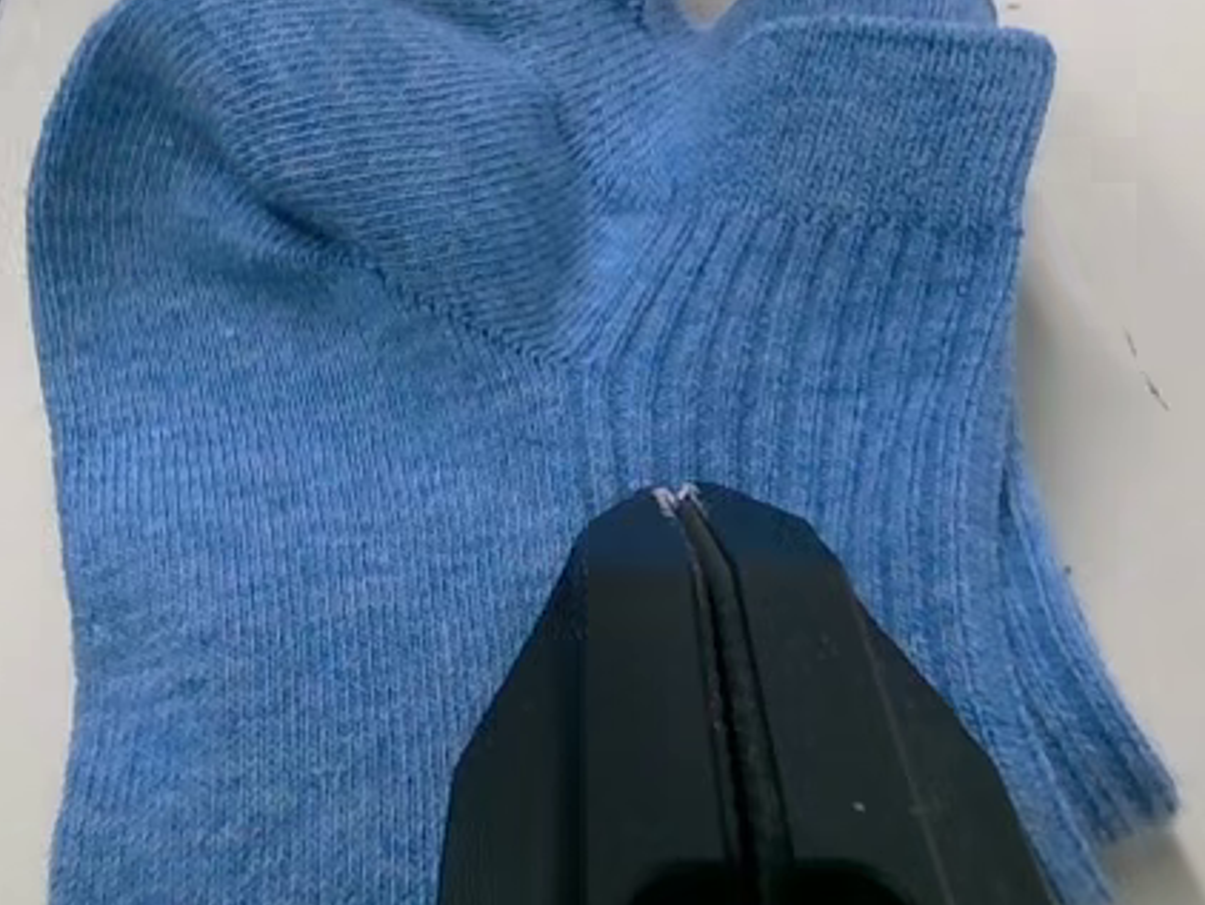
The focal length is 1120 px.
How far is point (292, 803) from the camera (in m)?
0.090
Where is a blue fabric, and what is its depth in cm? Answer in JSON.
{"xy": [432, 246], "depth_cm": 11.7}
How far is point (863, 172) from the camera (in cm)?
12.3
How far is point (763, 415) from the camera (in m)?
0.109
